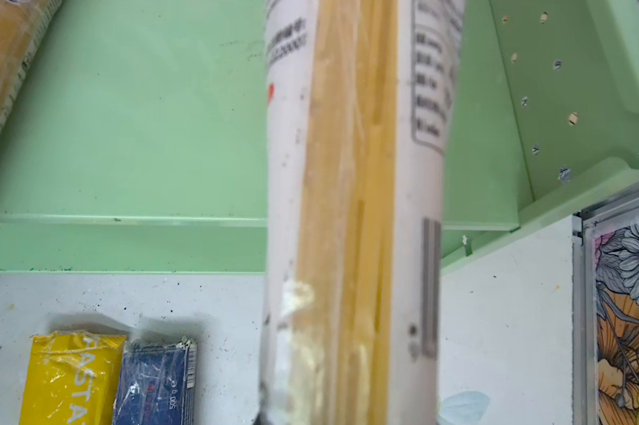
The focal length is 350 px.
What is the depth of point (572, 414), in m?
0.418
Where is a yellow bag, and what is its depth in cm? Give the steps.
Pixel: (72, 383)
Edge pixels: (23, 401), (111, 415)
Size in the image = sqrt((111 - 23)**2 + (415 - 401)**2) = 89 px
Physical size ~ 8.4 cm
Distance from the camera = focal length * physical size / size in the image = 350 * 8.4 / 89 = 33.0 cm
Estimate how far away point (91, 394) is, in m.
0.352
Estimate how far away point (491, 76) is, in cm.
22.4
